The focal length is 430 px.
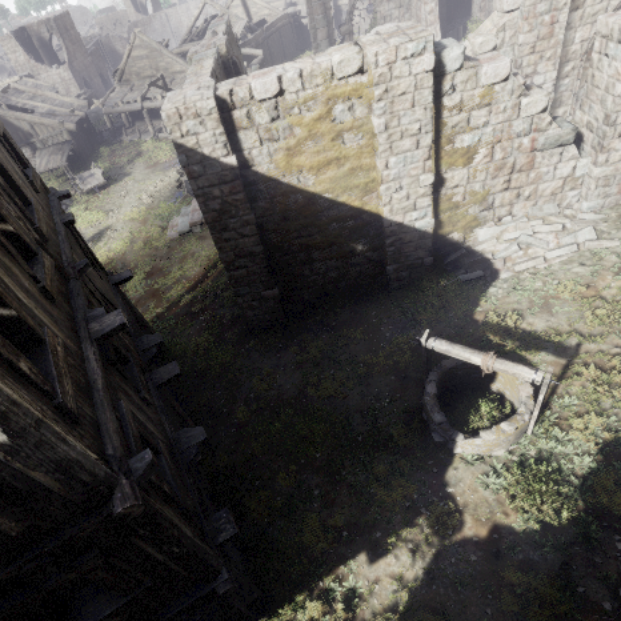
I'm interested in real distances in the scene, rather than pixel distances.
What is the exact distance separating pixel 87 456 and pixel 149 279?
17.4 meters

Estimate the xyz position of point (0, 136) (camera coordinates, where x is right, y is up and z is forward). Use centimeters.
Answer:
(-603, 338, 785)

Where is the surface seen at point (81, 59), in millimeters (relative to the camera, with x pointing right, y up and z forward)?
(-26490, 28945, 47979)

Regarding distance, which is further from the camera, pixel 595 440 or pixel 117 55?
pixel 117 55

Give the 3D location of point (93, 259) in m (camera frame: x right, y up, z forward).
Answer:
(-6.09, 1.44, 11.45)

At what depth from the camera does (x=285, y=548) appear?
25.9 feet

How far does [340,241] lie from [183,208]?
43.6ft

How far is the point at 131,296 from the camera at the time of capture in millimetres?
19272

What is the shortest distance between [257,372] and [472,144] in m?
8.50

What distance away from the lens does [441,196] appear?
39.8 feet

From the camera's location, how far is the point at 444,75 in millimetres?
10104

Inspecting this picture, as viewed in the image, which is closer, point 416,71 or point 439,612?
point 439,612

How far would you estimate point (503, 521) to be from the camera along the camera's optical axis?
24.9ft

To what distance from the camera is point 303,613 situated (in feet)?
23.8

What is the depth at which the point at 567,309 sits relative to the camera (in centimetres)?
1067

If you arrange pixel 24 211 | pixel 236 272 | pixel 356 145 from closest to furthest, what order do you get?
1. pixel 24 211
2. pixel 356 145
3. pixel 236 272

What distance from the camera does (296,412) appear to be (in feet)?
38.0

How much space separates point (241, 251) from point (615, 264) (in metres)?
9.30

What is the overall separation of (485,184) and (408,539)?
9.07m

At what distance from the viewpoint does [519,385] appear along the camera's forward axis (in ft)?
28.9

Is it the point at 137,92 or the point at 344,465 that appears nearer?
the point at 344,465

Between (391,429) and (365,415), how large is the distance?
3.07 feet

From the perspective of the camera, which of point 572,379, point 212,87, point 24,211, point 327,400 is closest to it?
point 24,211
